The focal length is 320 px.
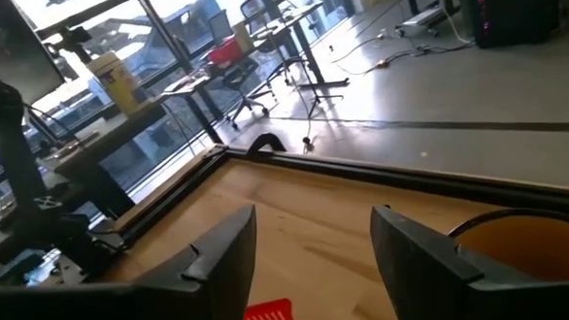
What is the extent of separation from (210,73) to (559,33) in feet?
8.54

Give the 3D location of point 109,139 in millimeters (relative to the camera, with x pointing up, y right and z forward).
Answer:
(71, -598, 1080)

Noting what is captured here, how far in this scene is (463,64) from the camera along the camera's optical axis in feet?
8.22

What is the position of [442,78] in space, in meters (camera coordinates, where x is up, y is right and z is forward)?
(0.654, 1.260, 2.496)

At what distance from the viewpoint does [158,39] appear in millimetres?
3465

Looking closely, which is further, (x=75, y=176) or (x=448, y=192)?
(x=75, y=176)

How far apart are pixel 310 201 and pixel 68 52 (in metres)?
1.55

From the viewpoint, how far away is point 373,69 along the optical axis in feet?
10.81

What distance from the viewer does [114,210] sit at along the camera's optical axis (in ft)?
3.40

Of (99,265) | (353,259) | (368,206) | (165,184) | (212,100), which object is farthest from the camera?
(212,100)

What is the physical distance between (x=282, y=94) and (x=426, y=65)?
172.3cm

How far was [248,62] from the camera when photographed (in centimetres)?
375.2

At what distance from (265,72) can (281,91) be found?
1.003 ft

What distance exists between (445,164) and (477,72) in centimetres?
107.6

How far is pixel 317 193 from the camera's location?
516mm

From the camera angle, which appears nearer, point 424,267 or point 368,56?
point 424,267

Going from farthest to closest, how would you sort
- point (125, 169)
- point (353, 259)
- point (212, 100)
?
point (212, 100), point (125, 169), point (353, 259)

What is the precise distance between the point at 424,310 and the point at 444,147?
1.96m

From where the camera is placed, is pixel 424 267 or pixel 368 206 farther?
pixel 368 206

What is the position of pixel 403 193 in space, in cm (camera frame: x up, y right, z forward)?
(-4.5, 16.1, 42.3)

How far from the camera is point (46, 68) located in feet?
3.35

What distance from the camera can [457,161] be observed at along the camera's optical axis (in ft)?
5.50

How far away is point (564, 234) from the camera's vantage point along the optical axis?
200 millimetres
